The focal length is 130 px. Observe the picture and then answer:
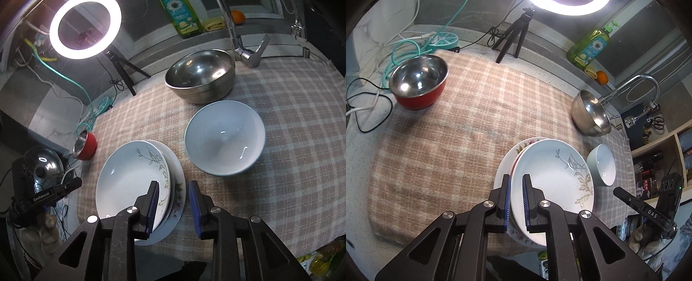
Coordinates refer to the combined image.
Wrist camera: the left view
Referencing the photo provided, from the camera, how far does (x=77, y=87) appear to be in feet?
1.699

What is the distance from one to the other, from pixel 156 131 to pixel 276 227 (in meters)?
0.298

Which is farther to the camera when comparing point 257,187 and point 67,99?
point 67,99

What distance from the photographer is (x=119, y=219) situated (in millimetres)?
65

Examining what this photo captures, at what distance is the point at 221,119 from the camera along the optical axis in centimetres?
19.2

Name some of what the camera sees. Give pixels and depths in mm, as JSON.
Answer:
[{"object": "pale blue bowl", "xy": [224, 138], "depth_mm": 206}, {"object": "steel bowl", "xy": [201, 76], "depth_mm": 259}, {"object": "tap", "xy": [244, 49], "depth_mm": 221}]

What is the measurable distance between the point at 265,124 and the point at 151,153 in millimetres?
211

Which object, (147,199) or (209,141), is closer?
(147,199)

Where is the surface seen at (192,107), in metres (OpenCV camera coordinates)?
(0.039, -0.089, 0.272)

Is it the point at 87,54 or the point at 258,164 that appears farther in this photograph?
the point at 87,54

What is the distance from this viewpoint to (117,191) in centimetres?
24.9

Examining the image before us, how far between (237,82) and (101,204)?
1.261 ft

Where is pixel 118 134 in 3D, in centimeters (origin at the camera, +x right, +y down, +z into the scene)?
(-15.9, -4.5, 36.3)

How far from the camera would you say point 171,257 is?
178mm

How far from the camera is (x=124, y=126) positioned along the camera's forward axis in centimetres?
36.1

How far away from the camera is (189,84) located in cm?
25.5

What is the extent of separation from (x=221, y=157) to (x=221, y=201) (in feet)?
0.225

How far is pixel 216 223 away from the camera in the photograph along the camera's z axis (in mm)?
68
